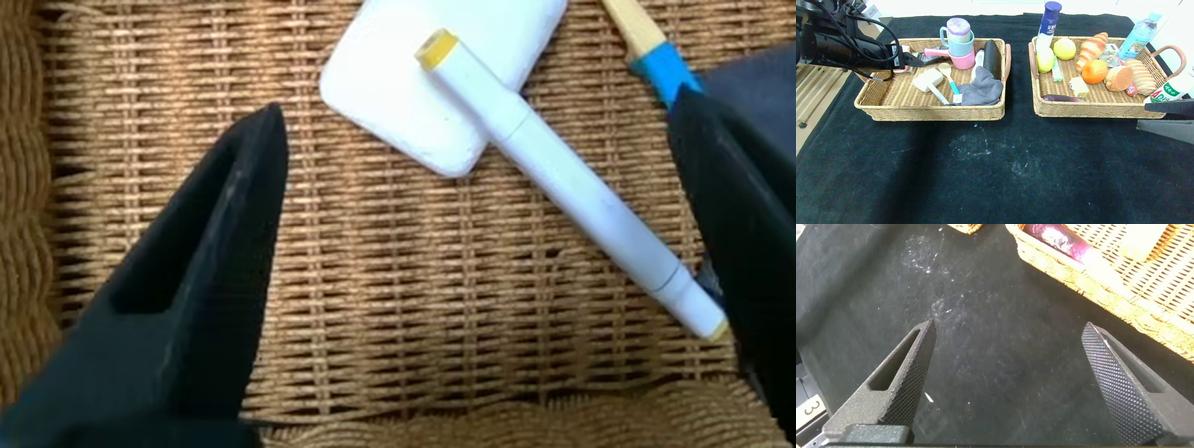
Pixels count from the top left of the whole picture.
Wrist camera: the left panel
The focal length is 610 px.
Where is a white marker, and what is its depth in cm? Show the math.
Position in the image: (571, 185)
Edges: (557, 204), (592, 169)
Span in pixels = √((592 − 557)² + (204 − 169)²) = 49 px
Actual span ≈ 1.6 cm
Depth = focal length × actual span / span in pixels = 610 × 1.6 / 49 = 19.9 cm
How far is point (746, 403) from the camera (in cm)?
21.4
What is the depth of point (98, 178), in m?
0.210
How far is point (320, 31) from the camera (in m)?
0.221
